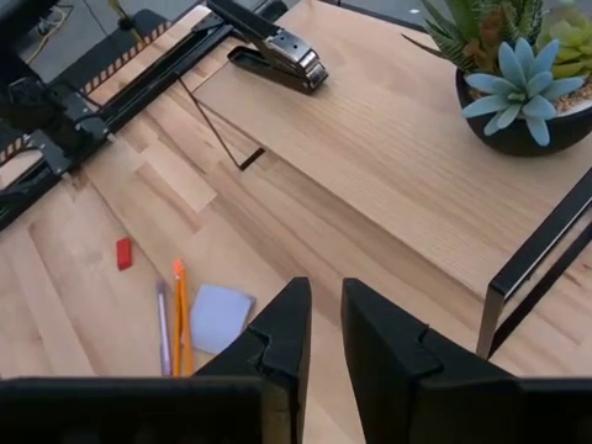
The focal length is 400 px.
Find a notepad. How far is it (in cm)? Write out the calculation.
Location: (220, 313)
Opposite edges: (206, 353), (228, 288)
Size in pixels = √((228 - 206)² + (353 - 288)²) = 69 px
True size ≈ 8.0 cm
Distance = focal length · true size / size in pixels = 400 · 8.0 / 69 = 46.4 cm
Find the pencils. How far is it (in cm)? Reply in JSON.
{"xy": [181, 331], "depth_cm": 48.9}
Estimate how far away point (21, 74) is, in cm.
102.3
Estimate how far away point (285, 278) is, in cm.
48.3
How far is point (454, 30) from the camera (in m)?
0.271
